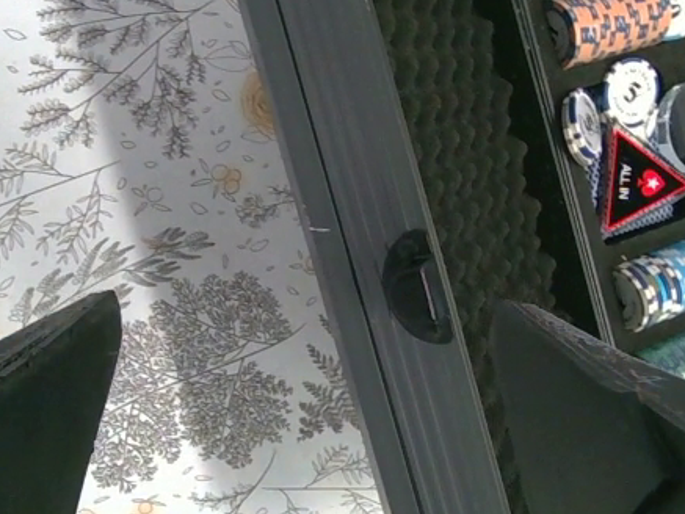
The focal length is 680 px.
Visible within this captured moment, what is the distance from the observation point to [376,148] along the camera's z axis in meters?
0.190

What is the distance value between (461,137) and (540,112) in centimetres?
7.6

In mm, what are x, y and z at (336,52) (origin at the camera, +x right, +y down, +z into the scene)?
(-2, -58, 189)

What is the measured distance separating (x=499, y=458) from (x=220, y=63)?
25.5cm

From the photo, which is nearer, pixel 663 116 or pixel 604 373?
pixel 604 373

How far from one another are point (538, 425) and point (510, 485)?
94 mm

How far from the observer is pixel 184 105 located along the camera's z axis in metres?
0.355

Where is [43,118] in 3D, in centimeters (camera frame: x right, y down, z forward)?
(-15.2, -7.0, 33.1)

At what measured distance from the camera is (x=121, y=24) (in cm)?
34.3

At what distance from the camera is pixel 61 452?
11.9 centimetres

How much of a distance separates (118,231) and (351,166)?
0.629 ft

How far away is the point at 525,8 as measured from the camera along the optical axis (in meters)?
0.364

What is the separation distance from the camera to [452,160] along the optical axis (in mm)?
298

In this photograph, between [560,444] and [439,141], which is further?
[439,141]

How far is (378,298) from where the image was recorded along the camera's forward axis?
20.1 cm

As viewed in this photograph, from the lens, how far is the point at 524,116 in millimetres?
367

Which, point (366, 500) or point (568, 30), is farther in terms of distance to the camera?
point (366, 500)

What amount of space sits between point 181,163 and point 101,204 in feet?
0.153

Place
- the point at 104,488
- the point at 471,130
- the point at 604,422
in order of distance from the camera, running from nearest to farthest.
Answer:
the point at 604,422
the point at 471,130
the point at 104,488

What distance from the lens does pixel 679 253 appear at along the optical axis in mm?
394

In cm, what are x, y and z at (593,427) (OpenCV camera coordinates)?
(3.6, 2.5, 10.0)

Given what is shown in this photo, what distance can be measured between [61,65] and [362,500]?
0.291m

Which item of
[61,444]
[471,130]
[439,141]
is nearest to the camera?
[61,444]
